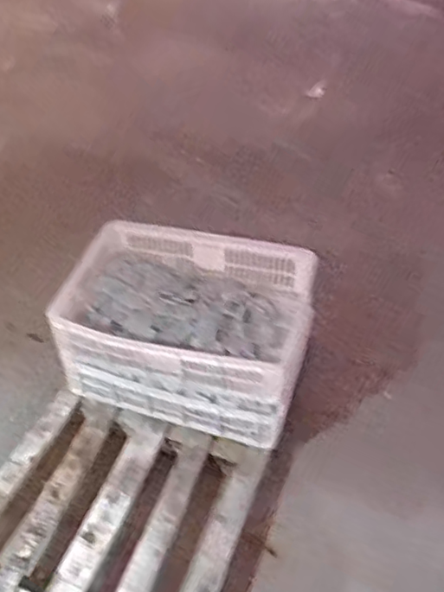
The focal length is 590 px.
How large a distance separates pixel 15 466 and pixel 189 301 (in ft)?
1.69

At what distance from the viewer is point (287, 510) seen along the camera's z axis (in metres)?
1.21

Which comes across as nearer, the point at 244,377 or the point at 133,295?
the point at 244,377

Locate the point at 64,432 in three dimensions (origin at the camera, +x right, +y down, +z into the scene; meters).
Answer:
(-0.352, 0.307, 1.288)

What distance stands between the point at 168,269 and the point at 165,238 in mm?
93

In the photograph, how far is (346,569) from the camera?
3.904 ft

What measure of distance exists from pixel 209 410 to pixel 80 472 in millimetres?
308

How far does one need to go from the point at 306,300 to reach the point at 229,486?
0.46 m

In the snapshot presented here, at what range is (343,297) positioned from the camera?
1426 millimetres

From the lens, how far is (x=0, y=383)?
4.702ft

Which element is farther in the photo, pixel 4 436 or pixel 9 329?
pixel 9 329

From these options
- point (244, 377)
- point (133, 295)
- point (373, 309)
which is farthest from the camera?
point (373, 309)

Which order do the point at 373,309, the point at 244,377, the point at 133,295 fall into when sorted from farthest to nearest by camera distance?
the point at 373,309 → the point at 133,295 → the point at 244,377

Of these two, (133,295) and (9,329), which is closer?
(133,295)

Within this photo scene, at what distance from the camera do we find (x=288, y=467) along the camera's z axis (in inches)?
50.56

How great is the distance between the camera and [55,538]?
1146 mm

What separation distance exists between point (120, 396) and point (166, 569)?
0.38 meters

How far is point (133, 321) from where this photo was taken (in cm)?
126.8

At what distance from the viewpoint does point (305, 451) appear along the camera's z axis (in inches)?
49.83

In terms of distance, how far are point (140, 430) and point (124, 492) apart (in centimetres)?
16.3

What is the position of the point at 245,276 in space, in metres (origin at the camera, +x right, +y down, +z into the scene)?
(0.053, -0.042, 1.392)

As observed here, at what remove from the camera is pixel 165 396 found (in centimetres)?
125.6

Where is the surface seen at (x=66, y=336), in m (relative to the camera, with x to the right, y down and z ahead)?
(-0.326, 0.087, 1.219)
